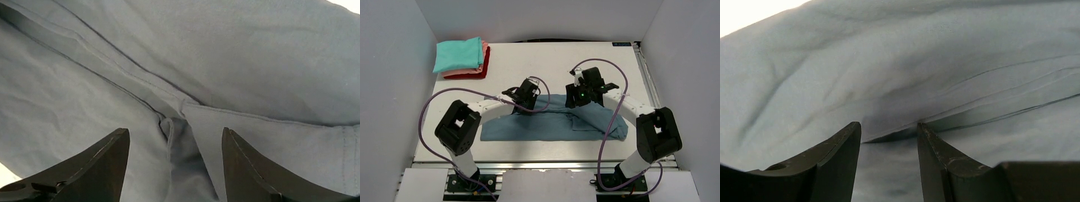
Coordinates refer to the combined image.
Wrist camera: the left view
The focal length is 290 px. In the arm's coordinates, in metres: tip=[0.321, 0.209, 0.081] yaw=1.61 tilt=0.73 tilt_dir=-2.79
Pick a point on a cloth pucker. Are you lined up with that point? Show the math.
Cloth pucker: at (183, 145)
Going straight down, the gripper lands at: (197, 114)
Offset right in the picture ≈ -0.012 m
Offset up in the picture ≈ -0.027 m
Picture right, in the arm's axes = (cos(yaw), sin(yaw)) = (cos(1.61), sin(1.61)) = (-0.039, 0.999)
Picture up, in the arm's axes = (-sin(yaw), cos(yaw)) = (-0.999, -0.039)
Move = offset right * picture right + offset up * picture up = -0.012 * (-0.039, 0.999) + (-0.027) * (-0.999, -0.039) = (0.027, -0.011) m
Target = tip + move = (0.321, 0.209) + (0.027, -0.011) = (0.348, 0.198) m
Length of the move = sqrt(0.027^2 + (-0.011)^2) = 0.029 m
Lined up (within 0.02 m)? 0.029 >= 0.02, so no
